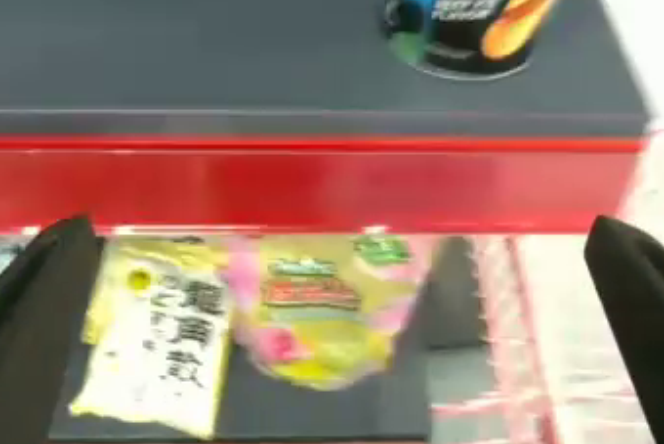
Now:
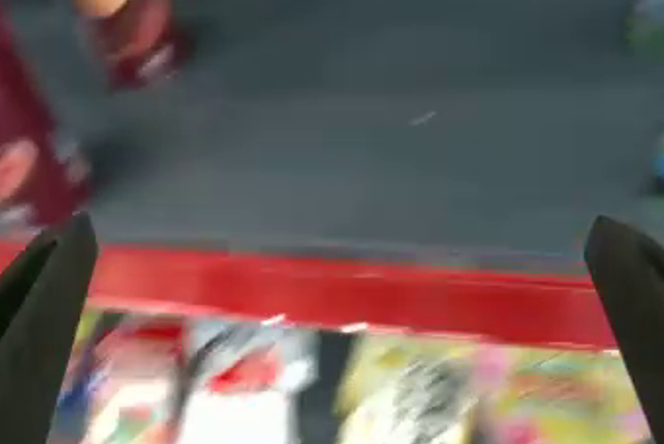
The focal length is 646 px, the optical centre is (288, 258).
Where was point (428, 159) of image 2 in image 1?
out of view
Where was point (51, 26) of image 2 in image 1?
out of view
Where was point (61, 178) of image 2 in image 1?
out of view
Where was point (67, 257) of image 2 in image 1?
on the gripper
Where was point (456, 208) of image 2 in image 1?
[166, 55]
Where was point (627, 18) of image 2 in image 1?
out of view
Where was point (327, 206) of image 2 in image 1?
out of view
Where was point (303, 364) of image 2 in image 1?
hidden
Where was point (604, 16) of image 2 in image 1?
out of view
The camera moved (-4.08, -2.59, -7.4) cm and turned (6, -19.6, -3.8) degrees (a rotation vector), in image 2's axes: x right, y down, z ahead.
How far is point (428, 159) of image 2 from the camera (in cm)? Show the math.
Match in image 1: out of view, so can't triangulate
Estimated depth ~ 35.3 cm
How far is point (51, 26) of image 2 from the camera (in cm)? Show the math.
Match in image 1: out of view, so can't triangulate
Estimated depth ~ 58.7 cm
